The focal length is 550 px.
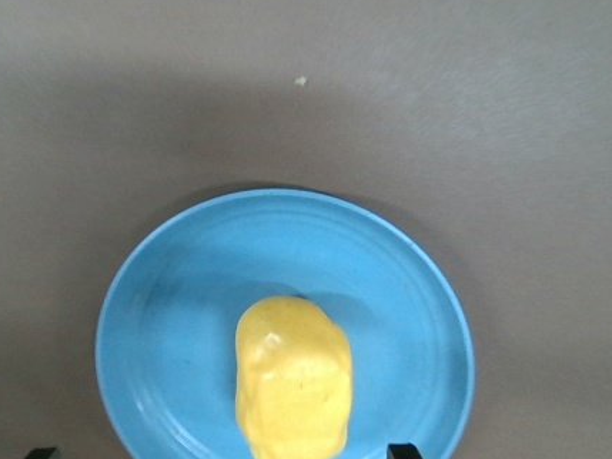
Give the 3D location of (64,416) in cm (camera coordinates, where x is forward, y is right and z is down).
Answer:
(33.4, -15.4, 12.0)

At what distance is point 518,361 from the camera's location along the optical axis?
1.013 ft

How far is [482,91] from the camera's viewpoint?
11.02 inches

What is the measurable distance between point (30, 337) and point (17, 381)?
0.111 ft

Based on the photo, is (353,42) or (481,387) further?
(481,387)

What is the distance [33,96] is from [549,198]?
277mm

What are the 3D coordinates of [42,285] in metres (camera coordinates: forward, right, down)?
(0.316, -0.157, 0.033)

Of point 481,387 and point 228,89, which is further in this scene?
point 481,387

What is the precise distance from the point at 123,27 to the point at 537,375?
0.29 metres

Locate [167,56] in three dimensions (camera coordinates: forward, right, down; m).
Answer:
(0.284, -0.072, -0.090)

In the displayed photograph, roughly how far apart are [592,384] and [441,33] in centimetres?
20.4

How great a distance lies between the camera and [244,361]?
268mm

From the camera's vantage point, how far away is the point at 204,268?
0.30m

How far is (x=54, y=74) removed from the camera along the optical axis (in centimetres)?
28.9

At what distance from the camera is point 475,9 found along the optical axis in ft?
0.89

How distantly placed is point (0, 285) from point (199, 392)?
0.14 metres

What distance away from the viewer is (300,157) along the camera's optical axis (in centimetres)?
29.2

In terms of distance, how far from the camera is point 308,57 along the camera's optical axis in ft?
0.92

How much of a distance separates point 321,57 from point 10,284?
0.730ft

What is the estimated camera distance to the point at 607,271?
29.5 cm
